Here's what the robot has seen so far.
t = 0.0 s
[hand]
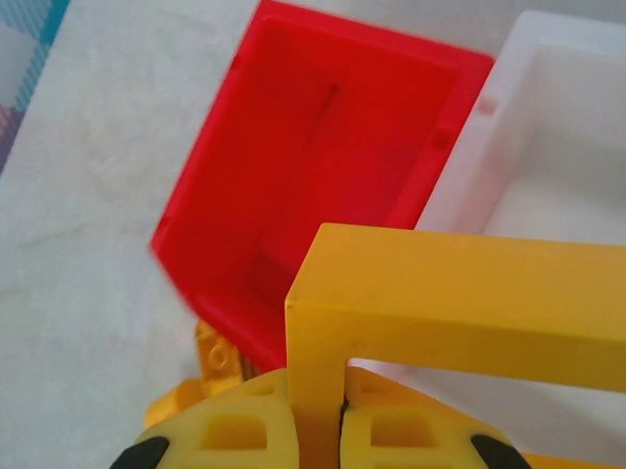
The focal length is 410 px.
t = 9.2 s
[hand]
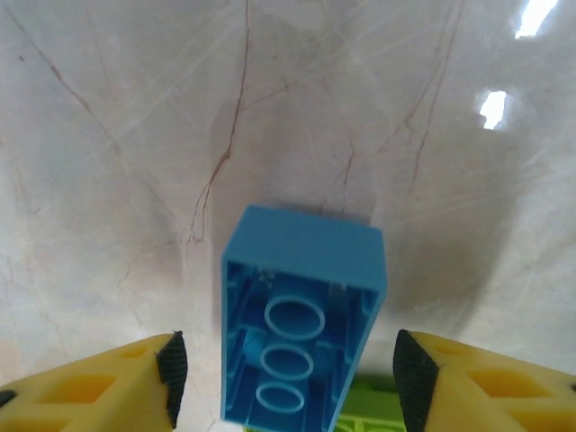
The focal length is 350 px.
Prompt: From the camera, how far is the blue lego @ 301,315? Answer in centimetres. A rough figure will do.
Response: 8

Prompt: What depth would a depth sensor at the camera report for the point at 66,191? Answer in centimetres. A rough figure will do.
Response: 10

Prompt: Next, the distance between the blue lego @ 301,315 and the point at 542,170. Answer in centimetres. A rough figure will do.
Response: 6

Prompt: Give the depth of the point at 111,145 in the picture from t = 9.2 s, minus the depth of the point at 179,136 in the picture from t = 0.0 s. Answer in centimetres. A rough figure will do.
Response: -25

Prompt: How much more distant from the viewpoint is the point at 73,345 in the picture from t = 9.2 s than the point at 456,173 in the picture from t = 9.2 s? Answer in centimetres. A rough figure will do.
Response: 7

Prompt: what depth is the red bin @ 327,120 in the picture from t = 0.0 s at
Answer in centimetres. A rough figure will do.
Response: 26

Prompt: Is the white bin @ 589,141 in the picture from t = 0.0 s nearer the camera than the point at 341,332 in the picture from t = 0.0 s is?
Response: no

